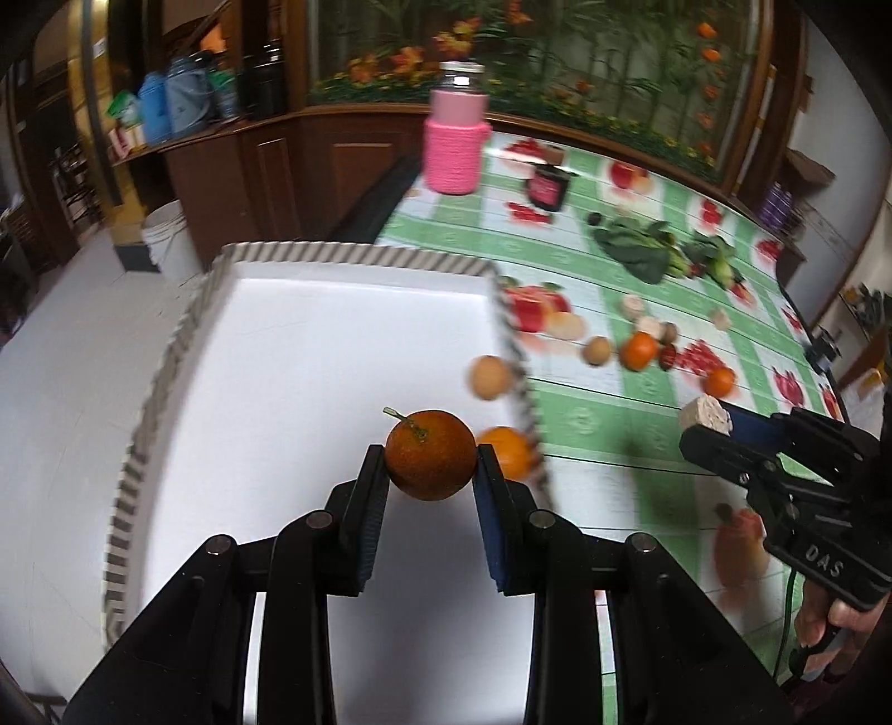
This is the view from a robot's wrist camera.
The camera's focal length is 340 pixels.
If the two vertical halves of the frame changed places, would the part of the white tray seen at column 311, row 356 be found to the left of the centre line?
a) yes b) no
b
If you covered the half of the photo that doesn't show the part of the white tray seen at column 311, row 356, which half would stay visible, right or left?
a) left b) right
a
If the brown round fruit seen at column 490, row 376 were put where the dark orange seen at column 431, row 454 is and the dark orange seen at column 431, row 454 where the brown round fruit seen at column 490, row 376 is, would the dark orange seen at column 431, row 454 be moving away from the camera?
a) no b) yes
b
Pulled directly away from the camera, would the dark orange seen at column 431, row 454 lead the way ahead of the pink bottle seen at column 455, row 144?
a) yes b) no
b
